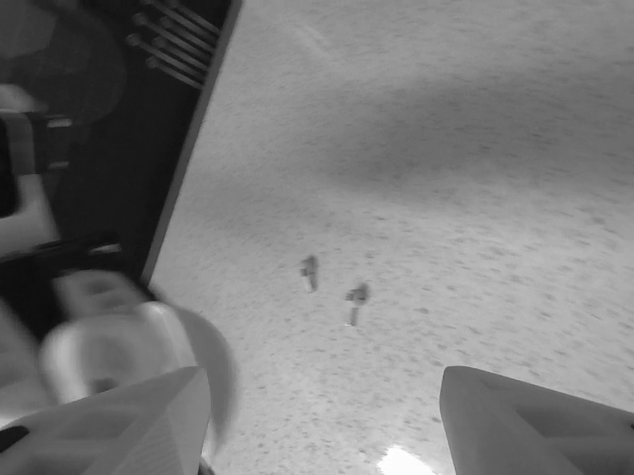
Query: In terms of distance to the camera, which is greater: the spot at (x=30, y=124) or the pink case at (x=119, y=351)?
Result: The spot at (x=30, y=124)
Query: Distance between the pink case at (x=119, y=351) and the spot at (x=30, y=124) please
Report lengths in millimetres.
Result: 93 millimetres
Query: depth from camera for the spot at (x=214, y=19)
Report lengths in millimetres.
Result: 726 millimetres
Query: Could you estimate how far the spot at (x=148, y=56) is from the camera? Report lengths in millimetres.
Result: 671 millimetres
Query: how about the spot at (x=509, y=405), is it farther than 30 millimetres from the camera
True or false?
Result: True
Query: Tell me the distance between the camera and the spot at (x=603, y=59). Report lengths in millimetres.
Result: 239 millimetres
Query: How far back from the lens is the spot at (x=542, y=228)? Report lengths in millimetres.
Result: 242 millimetres
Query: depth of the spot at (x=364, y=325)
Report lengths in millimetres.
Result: 324 millimetres
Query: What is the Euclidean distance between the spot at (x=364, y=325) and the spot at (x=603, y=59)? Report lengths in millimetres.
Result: 245 millimetres
